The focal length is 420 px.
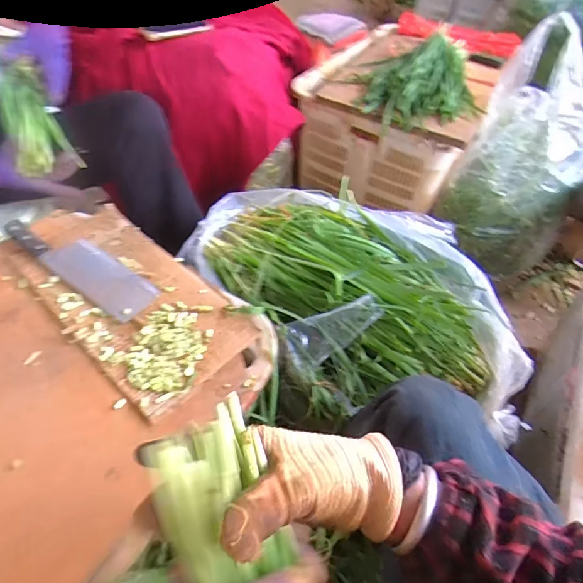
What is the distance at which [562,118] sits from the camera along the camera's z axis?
88.3 centimetres

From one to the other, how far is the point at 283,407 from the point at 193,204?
1.485 feet

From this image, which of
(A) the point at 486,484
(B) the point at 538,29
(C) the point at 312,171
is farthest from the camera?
(C) the point at 312,171

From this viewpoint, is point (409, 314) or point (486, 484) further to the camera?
point (409, 314)

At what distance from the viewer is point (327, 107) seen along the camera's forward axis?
101.5 cm

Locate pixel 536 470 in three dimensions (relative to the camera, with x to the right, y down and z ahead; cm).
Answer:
(39.3, 28.8, 67.8)

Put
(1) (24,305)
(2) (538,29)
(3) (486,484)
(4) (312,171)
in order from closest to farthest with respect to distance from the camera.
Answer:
1. (3) (486,484)
2. (1) (24,305)
3. (2) (538,29)
4. (4) (312,171)

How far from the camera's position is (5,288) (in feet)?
1.914

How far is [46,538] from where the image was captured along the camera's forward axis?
0.401m

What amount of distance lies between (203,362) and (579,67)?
3.050 feet

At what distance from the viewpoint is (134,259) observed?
0.623 m

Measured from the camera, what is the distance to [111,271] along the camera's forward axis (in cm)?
60.4

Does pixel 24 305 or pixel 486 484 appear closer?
pixel 486 484

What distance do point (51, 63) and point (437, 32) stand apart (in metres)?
0.906

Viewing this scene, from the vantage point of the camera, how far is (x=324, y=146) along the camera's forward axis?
3.669ft

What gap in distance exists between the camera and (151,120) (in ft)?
2.453

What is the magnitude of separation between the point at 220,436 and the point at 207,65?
2.850 feet

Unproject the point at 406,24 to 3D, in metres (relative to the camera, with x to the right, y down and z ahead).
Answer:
(0.337, -0.779, 1.234)

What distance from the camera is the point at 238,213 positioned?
810 millimetres

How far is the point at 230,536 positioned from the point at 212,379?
1.051 feet

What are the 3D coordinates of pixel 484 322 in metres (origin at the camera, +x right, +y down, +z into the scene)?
(0.282, 0.046, 0.618)

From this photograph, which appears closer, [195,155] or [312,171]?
[195,155]

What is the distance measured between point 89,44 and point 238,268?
25.45 inches
